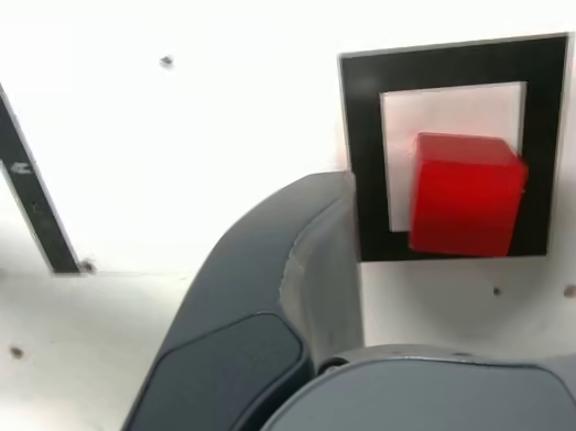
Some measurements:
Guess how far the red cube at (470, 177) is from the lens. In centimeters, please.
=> 16.8 centimeters.
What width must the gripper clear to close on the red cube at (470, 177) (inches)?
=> 1.6 inches.
